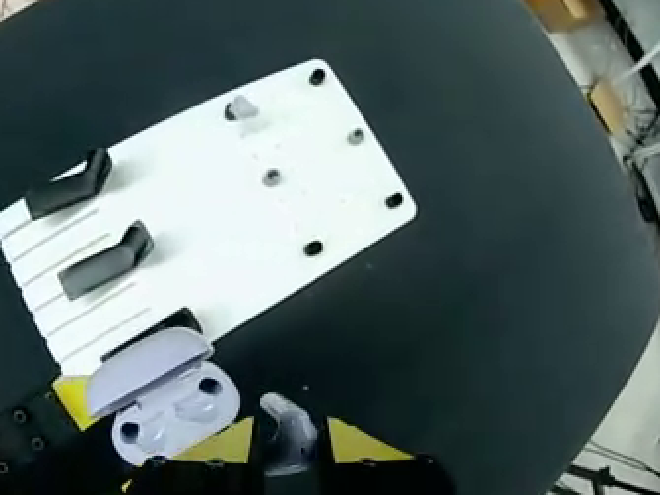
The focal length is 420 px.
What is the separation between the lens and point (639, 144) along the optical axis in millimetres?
1819

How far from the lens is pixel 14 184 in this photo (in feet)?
0.80

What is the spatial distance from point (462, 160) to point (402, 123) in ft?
0.23

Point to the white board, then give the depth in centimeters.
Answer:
[247, 192], 29.7 centimeters

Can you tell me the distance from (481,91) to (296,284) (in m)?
0.29

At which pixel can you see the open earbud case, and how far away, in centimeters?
[170,405], 12.8 centimeters

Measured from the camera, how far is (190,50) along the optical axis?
30.7 centimetres

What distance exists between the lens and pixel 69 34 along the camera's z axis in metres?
0.27

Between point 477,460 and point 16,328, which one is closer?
point 16,328

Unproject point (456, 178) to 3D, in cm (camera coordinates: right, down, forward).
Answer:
(11.8, -6.5, 37.4)

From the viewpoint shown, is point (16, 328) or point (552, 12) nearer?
point (16, 328)

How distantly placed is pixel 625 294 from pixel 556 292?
0.537 ft

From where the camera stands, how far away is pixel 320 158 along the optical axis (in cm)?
32.1

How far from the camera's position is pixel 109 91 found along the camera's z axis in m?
0.28

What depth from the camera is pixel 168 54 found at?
0.985 feet

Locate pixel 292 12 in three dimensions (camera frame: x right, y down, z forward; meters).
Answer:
(-0.031, -0.221, 0.346)

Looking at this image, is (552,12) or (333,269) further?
(552,12)

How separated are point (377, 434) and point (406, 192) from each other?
20.4cm

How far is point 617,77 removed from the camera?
6.259 ft
